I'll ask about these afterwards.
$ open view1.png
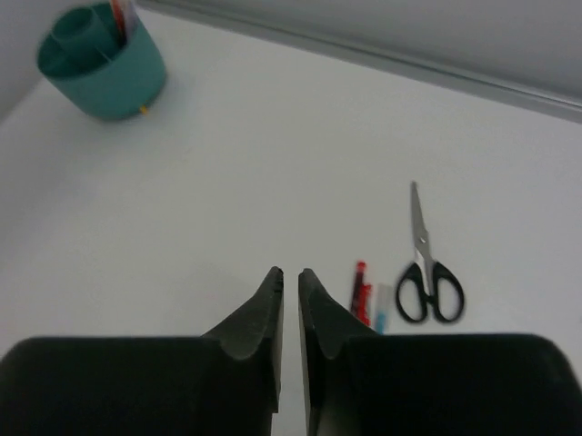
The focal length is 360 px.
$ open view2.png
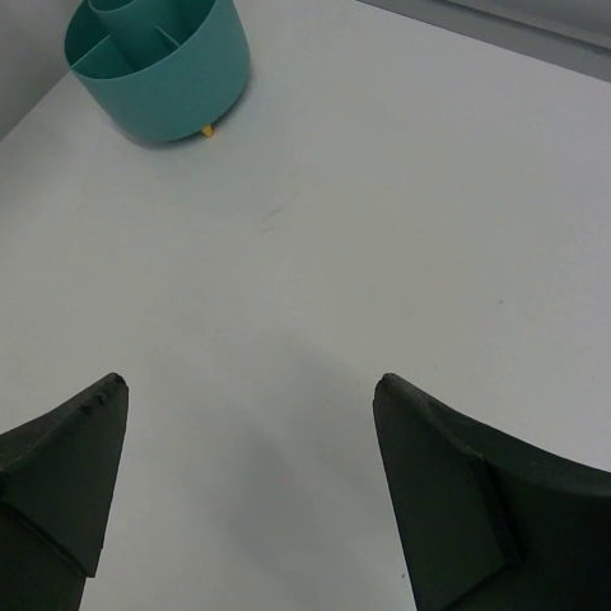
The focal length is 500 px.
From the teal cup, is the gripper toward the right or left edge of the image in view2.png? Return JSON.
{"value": "right"}
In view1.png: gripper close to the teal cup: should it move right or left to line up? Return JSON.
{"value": "left"}
